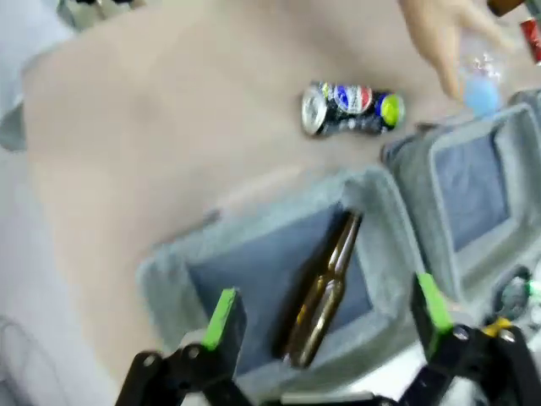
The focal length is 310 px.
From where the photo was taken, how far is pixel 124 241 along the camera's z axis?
346 mm

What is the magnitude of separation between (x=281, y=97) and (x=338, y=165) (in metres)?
0.117

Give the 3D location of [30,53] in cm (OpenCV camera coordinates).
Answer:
(-36.0, -23.0, 31.3)

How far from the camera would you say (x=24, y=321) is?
0.946 metres

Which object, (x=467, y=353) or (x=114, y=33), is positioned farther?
(x=114, y=33)

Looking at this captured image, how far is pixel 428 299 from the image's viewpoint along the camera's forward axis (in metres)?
0.105

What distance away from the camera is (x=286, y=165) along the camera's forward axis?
0.383 metres

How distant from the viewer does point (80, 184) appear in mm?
337

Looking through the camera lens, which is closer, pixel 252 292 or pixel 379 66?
pixel 252 292

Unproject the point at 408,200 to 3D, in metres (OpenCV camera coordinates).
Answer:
(0.170, -0.008, 0.352)

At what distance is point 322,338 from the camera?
329 mm

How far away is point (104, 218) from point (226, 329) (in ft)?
0.984

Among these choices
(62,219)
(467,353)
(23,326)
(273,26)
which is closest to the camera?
(467,353)

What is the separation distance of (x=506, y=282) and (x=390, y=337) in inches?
19.80

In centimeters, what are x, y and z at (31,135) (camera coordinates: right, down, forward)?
(-32.9, -9.9, 32.3)

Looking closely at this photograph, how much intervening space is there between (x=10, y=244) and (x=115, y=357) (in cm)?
107.7

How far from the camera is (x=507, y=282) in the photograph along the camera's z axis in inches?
23.47

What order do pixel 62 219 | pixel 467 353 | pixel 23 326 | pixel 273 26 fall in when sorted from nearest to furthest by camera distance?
pixel 467 353
pixel 62 219
pixel 273 26
pixel 23 326

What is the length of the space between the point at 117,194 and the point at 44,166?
120 millimetres

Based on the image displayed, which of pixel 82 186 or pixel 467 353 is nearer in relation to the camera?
pixel 467 353

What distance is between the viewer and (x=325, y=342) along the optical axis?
0.373 meters

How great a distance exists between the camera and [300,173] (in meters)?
0.385

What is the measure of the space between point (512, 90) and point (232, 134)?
0.599 meters
